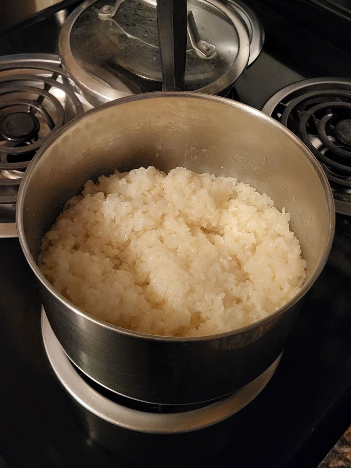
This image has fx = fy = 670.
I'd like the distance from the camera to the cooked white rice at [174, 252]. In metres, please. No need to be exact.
It's about 0.48 m away.
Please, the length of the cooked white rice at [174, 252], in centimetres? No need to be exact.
Somewhere around 19 cm.
